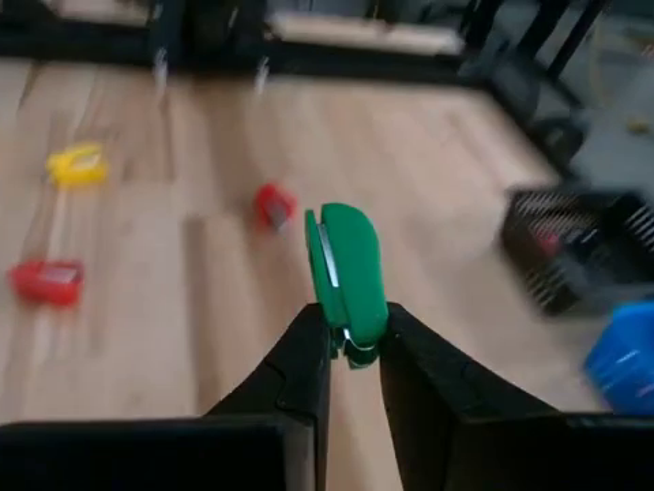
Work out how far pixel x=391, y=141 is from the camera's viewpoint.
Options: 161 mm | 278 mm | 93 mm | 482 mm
482 mm
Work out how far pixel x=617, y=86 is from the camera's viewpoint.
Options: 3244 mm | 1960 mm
3244 mm
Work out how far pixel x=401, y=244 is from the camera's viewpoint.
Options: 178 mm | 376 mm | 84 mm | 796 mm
376 mm
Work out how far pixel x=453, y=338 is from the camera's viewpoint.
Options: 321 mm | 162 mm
321 mm
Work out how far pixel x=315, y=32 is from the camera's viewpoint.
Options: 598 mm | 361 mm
598 mm
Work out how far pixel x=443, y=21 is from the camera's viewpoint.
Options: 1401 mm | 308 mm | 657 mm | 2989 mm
2989 mm
